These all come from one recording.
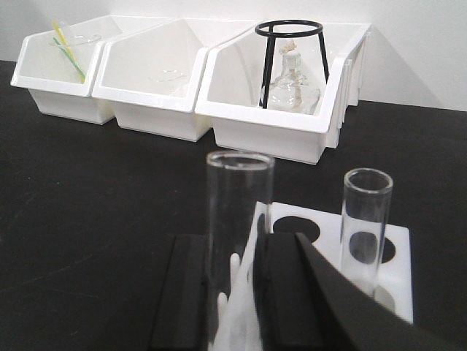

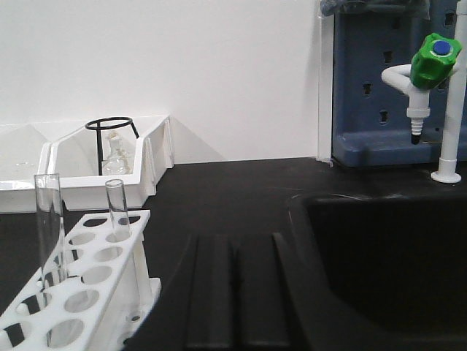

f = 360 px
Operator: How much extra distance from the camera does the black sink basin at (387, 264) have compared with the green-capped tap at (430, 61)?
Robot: Approx. 230 mm
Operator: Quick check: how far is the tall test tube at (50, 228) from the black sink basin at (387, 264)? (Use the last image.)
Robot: Approx. 520 mm
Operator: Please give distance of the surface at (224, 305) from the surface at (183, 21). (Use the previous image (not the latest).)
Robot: Approx. 584 mm
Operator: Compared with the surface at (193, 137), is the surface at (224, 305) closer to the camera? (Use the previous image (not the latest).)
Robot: Yep
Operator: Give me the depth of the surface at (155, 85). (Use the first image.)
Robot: Approx. 557 mm
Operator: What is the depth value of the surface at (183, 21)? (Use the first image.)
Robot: Approx. 610 mm
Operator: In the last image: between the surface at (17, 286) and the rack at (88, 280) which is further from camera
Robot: The surface at (17, 286)
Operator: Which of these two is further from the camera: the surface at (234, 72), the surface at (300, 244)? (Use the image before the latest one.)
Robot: The surface at (234, 72)
